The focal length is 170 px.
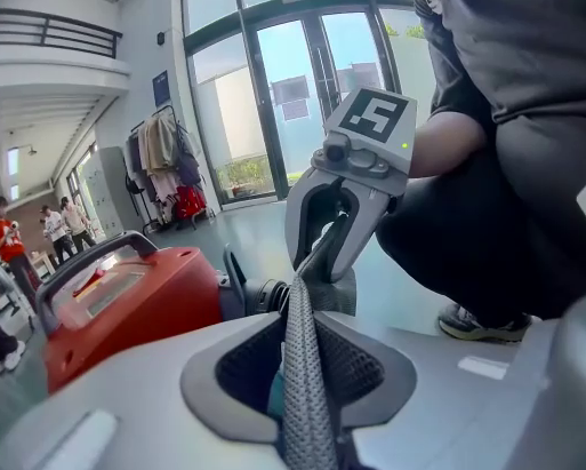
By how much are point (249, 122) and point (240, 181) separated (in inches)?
27.36

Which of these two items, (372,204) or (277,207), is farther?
(277,207)

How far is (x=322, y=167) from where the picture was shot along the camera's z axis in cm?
16.9

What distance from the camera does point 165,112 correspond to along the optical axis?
130.2 centimetres

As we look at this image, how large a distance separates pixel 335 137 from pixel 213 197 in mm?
2126

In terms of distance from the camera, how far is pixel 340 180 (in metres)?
0.165

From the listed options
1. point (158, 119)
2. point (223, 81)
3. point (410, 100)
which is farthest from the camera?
point (223, 81)

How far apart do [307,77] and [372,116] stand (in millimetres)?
1963

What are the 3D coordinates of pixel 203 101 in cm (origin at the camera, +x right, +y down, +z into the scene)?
(-107.4, -159.2, 160.9)

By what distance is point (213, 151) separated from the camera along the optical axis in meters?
1.872

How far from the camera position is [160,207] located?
1.641m

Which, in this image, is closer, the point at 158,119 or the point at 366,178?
the point at 366,178

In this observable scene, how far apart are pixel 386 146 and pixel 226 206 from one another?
2.195m

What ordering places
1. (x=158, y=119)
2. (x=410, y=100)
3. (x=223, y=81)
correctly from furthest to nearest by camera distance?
(x=223, y=81) > (x=158, y=119) > (x=410, y=100)

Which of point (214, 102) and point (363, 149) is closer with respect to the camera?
point (363, 149)

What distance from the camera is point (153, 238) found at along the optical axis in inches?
66.01

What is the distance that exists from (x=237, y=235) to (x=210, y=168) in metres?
1.179

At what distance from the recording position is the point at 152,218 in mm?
1897

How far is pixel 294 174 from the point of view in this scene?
1.884m

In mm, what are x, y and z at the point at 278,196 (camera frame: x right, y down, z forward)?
(-173, -450, 1955)

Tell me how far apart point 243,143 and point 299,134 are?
25.62 inches

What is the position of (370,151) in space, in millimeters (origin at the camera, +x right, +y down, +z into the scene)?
(71, -77, 141)

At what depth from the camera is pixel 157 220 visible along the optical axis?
1.857 meters
